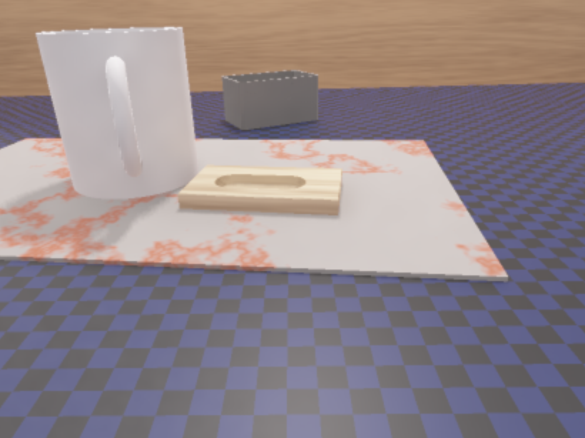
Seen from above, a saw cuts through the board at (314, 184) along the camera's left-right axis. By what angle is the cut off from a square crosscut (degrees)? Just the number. 82
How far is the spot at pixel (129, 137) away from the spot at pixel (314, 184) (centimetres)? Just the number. 10.9
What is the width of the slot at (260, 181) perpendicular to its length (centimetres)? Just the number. 2.5
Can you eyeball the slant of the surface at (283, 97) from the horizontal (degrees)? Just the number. 90
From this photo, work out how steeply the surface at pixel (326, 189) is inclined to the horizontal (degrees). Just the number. 0
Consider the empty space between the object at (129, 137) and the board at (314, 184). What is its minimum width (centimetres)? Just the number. 0.9
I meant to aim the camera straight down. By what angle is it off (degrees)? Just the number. 65
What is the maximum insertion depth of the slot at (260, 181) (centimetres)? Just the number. 0.7
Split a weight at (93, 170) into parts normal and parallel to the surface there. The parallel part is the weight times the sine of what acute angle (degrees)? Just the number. 90
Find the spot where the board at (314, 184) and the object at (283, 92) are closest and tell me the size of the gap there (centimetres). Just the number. 15.1
